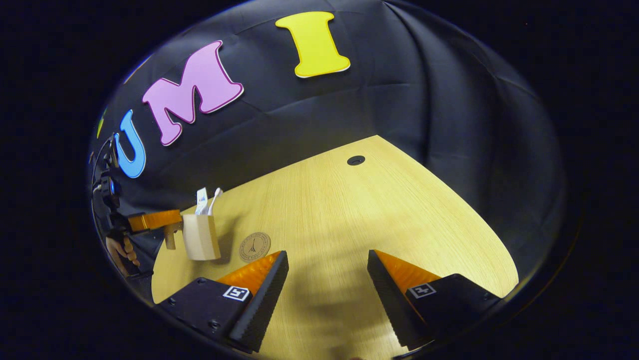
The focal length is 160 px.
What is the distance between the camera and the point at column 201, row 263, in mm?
300 mm
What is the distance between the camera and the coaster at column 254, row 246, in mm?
305 mm
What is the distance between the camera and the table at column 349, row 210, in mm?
311 mm
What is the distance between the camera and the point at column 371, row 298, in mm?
154 mm
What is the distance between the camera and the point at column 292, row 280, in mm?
215 mm
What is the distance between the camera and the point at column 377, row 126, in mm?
525 mm
